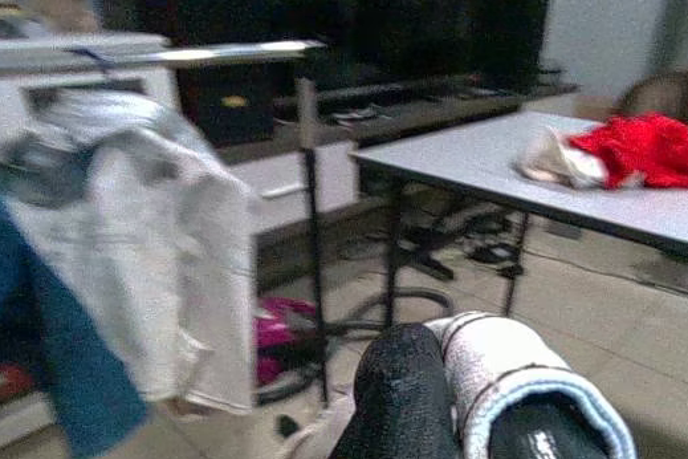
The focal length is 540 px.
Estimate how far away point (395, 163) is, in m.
0.906
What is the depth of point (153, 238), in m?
0.657
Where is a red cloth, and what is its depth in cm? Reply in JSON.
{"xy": [655, 145], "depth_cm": 84.7}
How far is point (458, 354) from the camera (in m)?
0.080
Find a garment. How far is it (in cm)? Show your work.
Location: (122, 198)
Edges: (55, 103), (252, 370)
Size in the image = √((252 - 55)² + (370 - 103)²) = 332 px
Real size ≈ 38.2 cm
Distance = focal length × real size / size in the image = 540 × 38.2 / 332 = 62.1 cm
